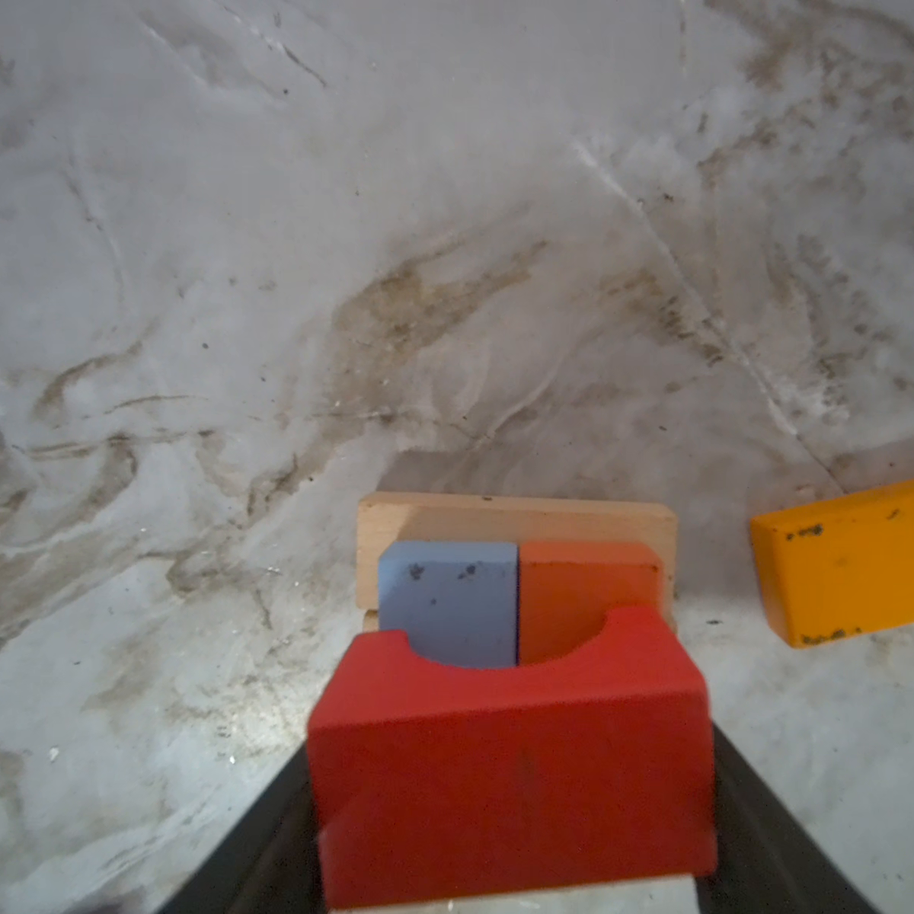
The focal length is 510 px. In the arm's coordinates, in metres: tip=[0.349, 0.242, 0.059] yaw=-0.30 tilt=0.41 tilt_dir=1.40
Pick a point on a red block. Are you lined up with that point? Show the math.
Red block: pixel (509, 752)
Spot straight below the gripper: (511, 746)
Gap right in the image ≈ 0.001 m
Gap up in the image ≈ 0.011 m
Image right, in the arm's axes = (cos(yaw), sin(yaw)) = (cos(-0.30), sin(-0.30)) = (0.955, -0.296)
Image up, in the arm's axes = (-sin(yaw), cos(yaw)) = (0.296, 0.955)
Move = gap right × image right + gap up × image up = 0.001 × (0.955, -0.296) + 0.011 × (0.296, 0.955) = (0.004, 0.010) m
New position = tip + move = (0.349, 0.242) + (0.004, 0.010) = (0.353, 0.252) m
Length of the move = √(0.004² + 0.010²) = 0.011 m
Lined up (within 0.02 m)? 0.011 < 0.02, so yes
